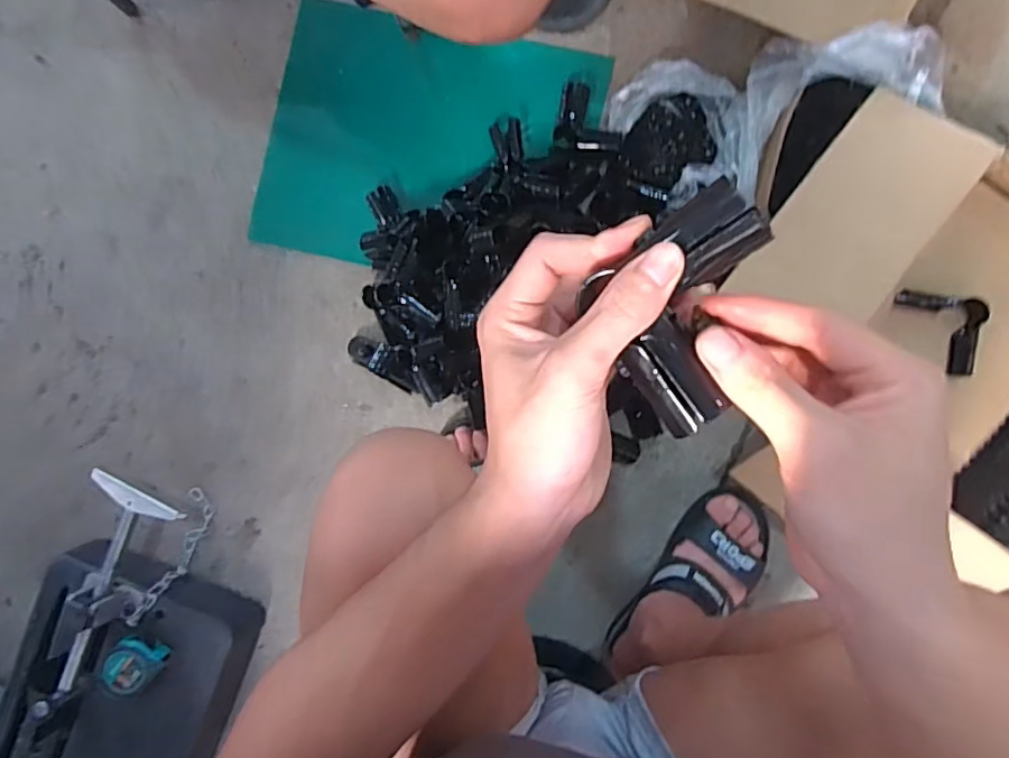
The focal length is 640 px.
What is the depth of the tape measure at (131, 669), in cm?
71.5
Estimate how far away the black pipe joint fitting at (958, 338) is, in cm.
68.0
